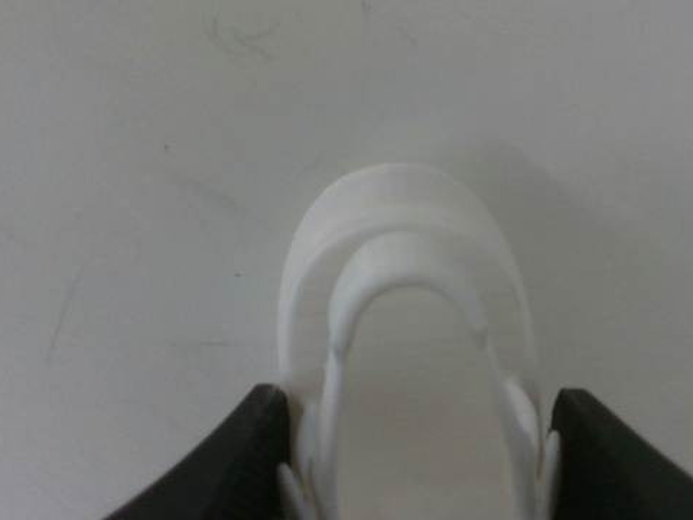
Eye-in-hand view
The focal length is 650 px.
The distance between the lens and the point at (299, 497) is 0.117 m.
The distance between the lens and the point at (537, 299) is 0.128 m.
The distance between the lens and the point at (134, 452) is 0.132 m.
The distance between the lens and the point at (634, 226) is 0.126 m.
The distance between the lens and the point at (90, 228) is 0.129 m.
